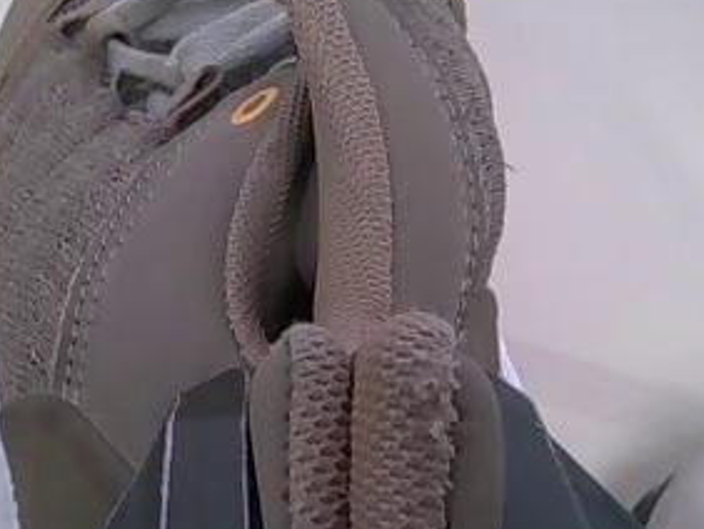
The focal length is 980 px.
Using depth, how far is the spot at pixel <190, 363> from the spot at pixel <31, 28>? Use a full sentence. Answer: The distance of the spot at pixel <190, 363> from the spot at pixel <31, 28> is about 4 in.
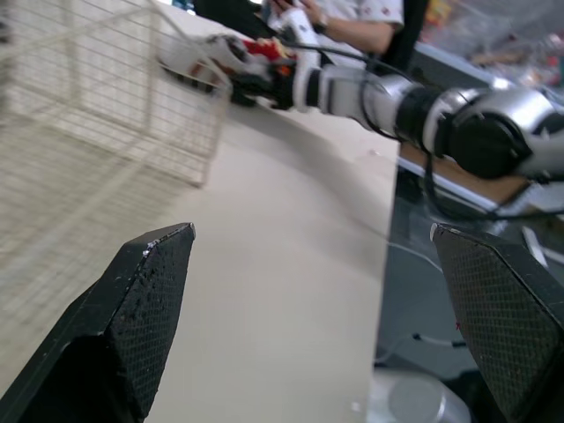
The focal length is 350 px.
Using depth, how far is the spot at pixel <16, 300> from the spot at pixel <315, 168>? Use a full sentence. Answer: The distance of the spot at pixel <16, 300> from the spot at pixel <315, 168> is about 13 in.
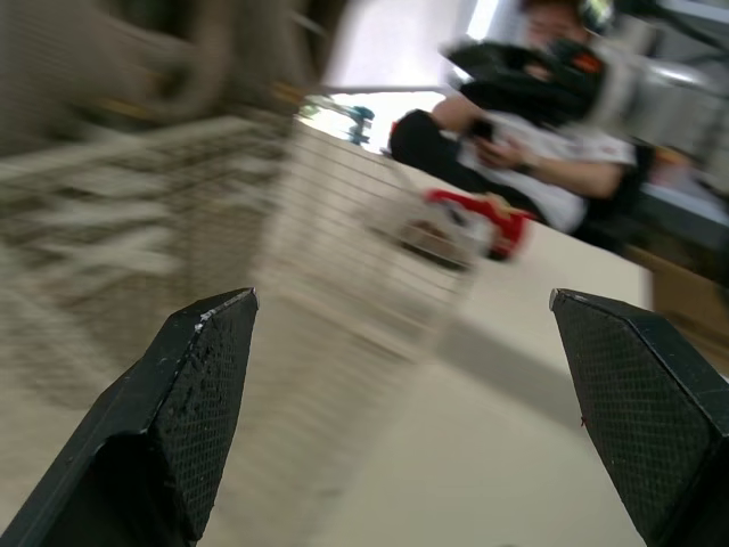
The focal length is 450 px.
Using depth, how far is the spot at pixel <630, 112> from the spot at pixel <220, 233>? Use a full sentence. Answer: The distance of the spot at pixel <630, 112> from the spot at pixel <220, 233> is about 12 in.
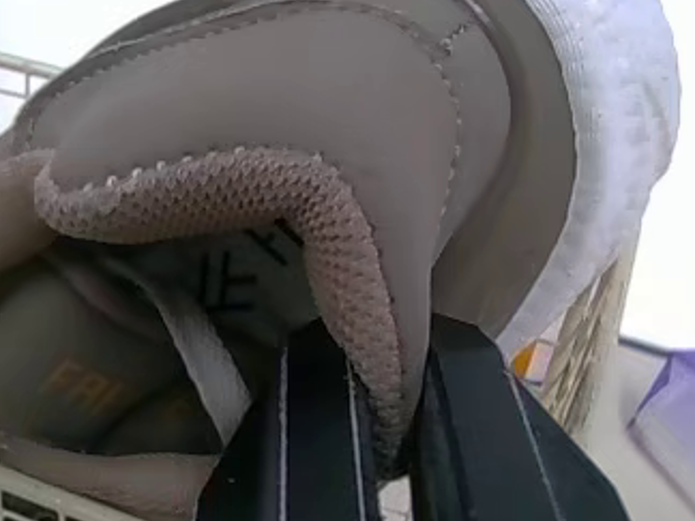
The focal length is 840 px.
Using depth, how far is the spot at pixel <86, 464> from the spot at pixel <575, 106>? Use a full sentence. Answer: The distance of the spot at pixel <86, 464> from the spot at pixel <575, 106> is about 3 in.
